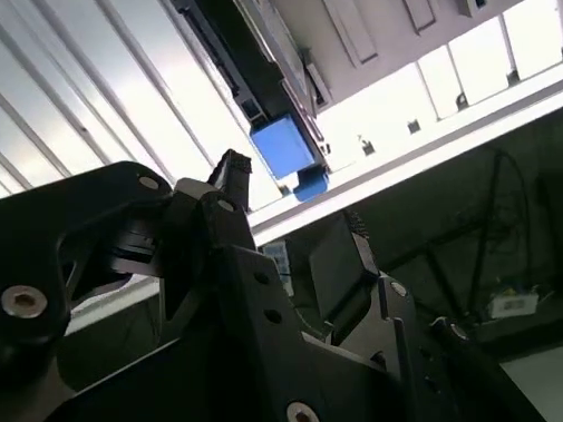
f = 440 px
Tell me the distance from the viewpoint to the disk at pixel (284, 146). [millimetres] 202 millimeters
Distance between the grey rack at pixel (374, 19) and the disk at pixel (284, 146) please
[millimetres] 165 millimeters
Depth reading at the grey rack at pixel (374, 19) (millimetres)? 314 millimeters
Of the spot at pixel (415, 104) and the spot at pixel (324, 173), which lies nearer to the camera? the spot at pixel (324, 173)
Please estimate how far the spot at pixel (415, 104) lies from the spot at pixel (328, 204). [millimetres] 111 millimeters
